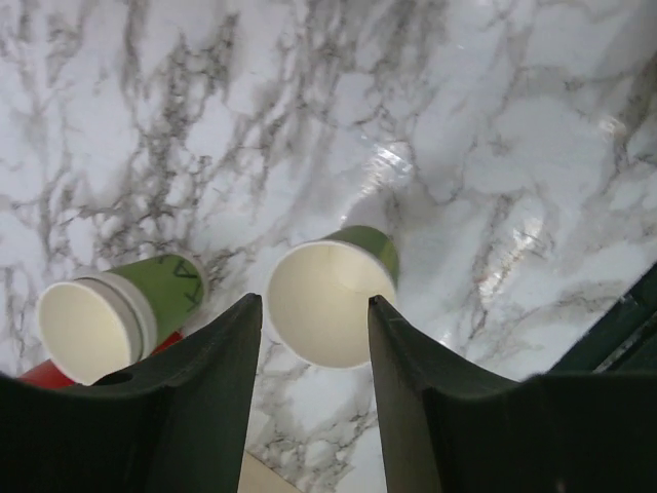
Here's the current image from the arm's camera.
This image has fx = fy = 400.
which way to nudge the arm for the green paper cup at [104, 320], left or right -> left
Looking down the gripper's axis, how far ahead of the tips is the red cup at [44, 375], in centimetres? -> 5.1cm
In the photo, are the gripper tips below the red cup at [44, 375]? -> no
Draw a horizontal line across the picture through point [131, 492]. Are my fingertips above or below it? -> above
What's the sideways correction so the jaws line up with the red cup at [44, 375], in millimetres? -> 230mm to the left
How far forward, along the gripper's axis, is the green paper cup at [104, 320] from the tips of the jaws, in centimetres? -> 7.3cm
